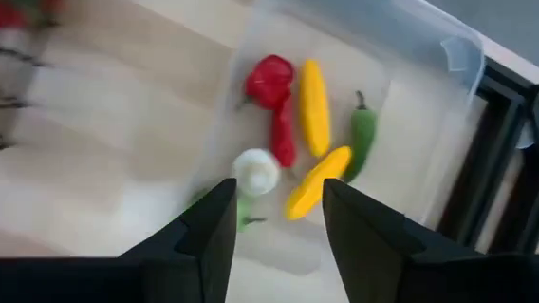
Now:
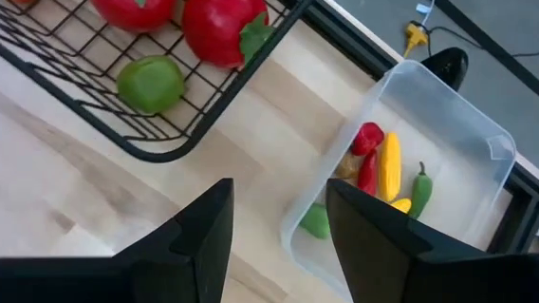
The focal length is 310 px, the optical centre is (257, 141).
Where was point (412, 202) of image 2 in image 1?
[353, 150]
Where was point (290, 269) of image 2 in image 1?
hidden
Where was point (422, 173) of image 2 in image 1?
[362, 107]
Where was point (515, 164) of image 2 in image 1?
[487, 62]
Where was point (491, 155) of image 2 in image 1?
[449, 65]
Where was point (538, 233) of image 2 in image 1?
[519, 145]
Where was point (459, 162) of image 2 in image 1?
[413, 76]
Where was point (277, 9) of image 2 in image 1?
out of view
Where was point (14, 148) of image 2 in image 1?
out of view
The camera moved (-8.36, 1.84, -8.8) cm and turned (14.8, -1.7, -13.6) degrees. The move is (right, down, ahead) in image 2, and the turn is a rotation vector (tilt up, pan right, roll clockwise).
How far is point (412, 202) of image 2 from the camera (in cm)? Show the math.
In image 1: (353, 150)
Lens distortion: small
With the camera's turn undone = (353, 150) rotated by (-14.8, 1.7, 13.6) degrees = (353, 258)
Parallax in x = 353 - 412 = -59 px
Pixels from centre = 353 - 257 = 96 px
Depth = (focal length × move right - pixels from centre × move ahead) / parallax = (310 × (-8.36) - 96 × (-8.8)) / (-59) = (-2591.6 - (-844.8)) / (-59) = -1746.8 / (-59) = 29.6 cm
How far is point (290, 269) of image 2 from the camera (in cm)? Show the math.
In image 1: hidden, so can't triangulate
Depth ≈ 27.1 cm
